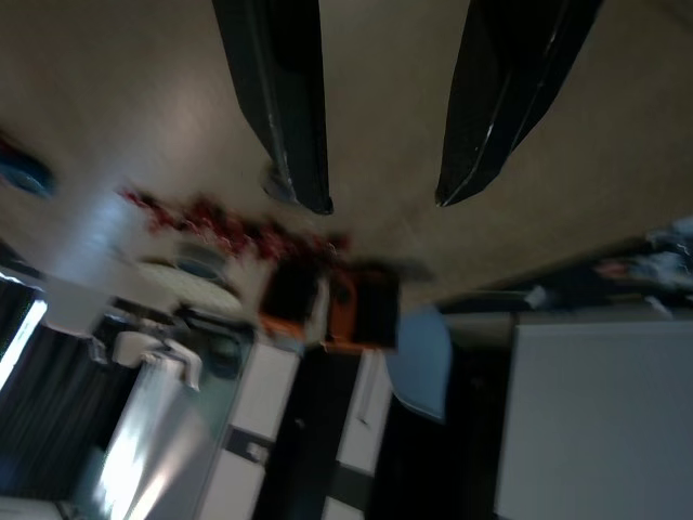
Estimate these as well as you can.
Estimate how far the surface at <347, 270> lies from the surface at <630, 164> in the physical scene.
12.5 inches.

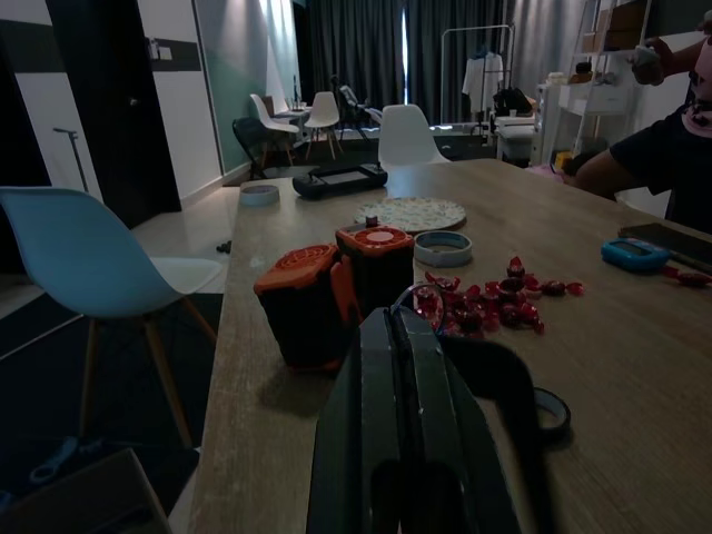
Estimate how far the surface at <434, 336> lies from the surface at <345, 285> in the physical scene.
12.1 inches.

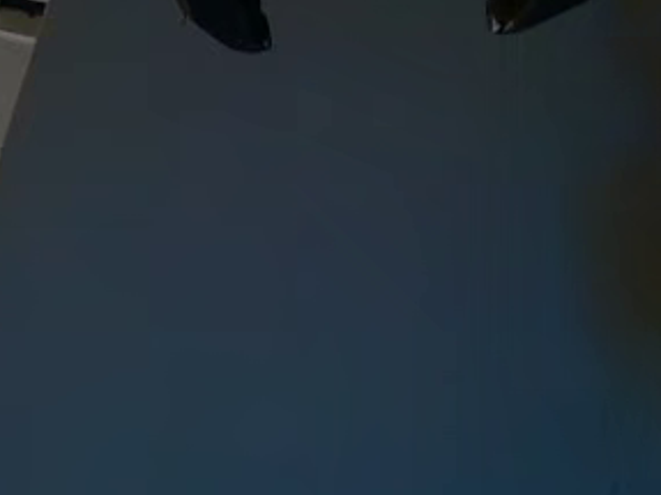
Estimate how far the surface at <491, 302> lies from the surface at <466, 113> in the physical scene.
3.4 inches.

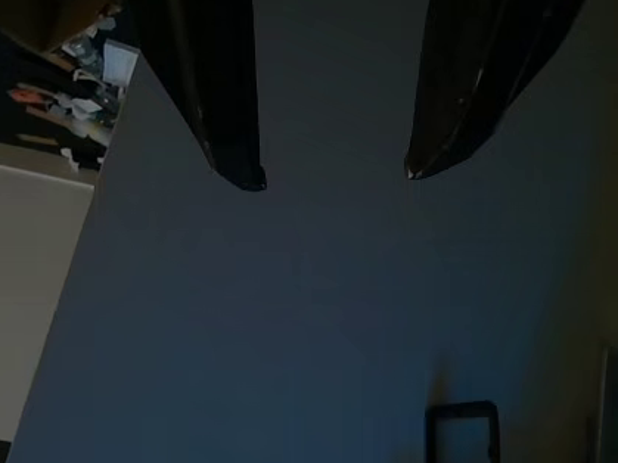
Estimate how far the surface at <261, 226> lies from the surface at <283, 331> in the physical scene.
2.8 inches.

